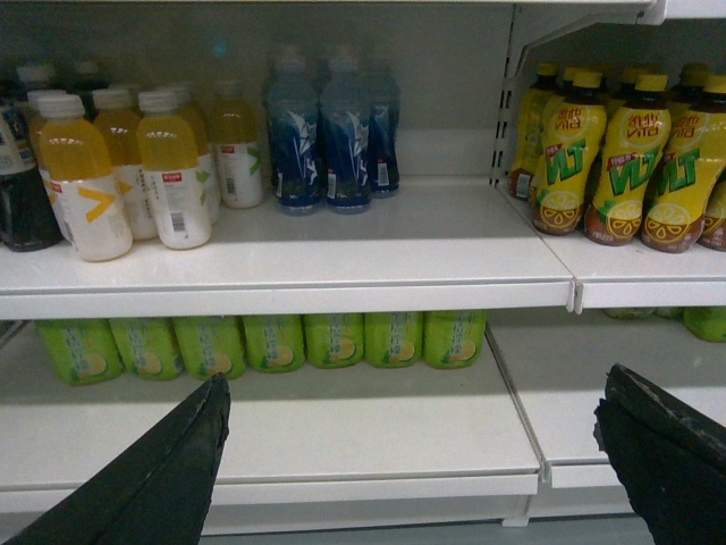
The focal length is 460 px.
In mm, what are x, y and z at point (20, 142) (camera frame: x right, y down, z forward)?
(-413, -162, 535)

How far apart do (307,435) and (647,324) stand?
2.224 ft

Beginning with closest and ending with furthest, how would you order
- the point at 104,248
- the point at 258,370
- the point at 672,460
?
the point at 672,460 → the point at 104,248 → the point at 258,370

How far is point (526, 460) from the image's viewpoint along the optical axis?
2.050 ft

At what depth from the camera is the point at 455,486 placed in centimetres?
61.2

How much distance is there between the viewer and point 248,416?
0.686 m

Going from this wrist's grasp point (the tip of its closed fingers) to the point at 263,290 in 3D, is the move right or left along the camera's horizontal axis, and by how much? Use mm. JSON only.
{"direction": "left", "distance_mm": 128}

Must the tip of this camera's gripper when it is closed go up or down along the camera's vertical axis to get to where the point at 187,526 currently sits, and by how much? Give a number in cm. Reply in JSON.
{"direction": "down", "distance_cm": 2.1}

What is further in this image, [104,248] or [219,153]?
[219,153]

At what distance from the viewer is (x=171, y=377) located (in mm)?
743

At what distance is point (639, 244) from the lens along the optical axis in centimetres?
60.3

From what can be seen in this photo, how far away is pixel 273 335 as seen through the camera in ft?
2.336

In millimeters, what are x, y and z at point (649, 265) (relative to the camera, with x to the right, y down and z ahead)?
(341, -18, 557)

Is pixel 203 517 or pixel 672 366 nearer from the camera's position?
pixel 203 517

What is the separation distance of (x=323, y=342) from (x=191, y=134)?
36.3cm

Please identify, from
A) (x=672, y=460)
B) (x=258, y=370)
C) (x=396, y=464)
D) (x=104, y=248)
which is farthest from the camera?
(x=258, y=370)

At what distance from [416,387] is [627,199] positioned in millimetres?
409

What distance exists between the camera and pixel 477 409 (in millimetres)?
703

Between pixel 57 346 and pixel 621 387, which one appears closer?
pixel 621 387

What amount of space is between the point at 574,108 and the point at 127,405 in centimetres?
75.9

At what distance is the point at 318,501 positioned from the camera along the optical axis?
60.3cm

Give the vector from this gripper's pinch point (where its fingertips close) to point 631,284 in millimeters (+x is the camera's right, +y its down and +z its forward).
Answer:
(290, -18, 421)

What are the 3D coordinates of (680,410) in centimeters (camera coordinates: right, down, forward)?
(5.6, 2.4, 8.3)

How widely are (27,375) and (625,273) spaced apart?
925 mm

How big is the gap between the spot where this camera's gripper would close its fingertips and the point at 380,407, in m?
0.627

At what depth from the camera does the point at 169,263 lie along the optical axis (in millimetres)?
549
